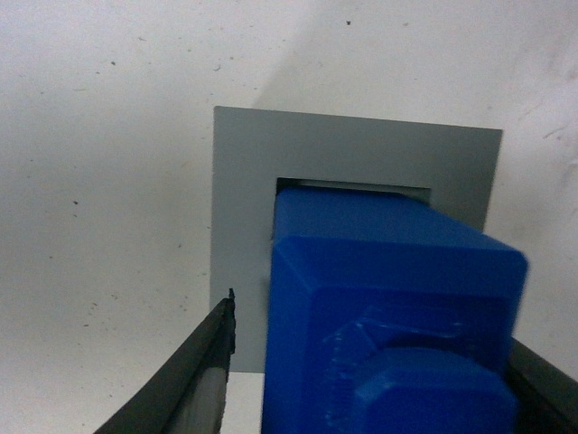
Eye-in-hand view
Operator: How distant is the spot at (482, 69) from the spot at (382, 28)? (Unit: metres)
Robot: Approx. 0.057 m.
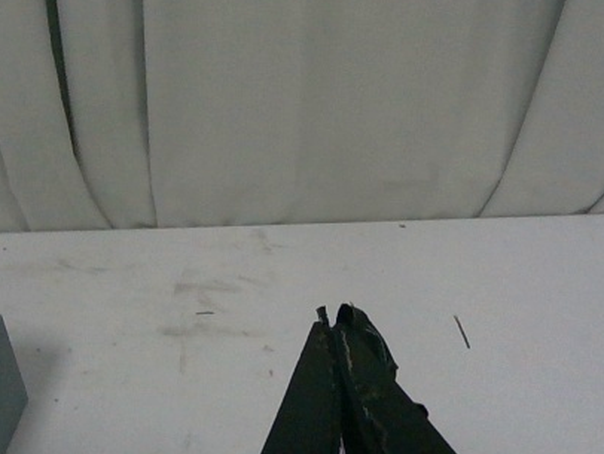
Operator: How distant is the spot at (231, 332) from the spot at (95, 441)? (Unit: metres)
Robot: Approx. 0.135 m.
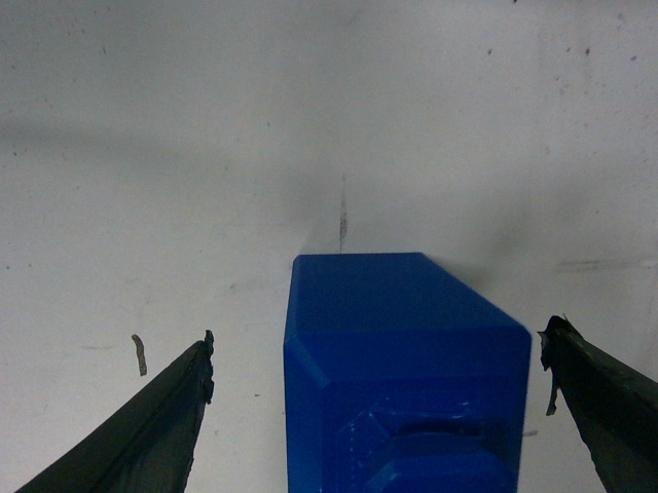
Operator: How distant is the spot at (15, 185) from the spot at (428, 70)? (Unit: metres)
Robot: Approx. 0.139 m.
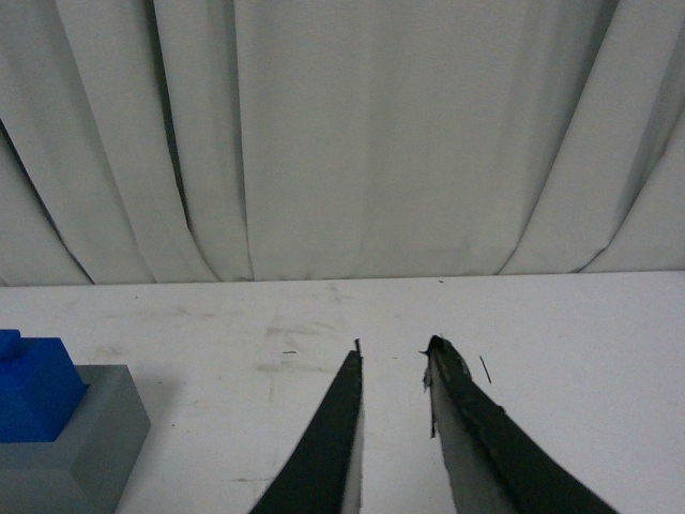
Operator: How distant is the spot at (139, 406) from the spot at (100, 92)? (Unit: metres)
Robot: Approx. 0.289 m.
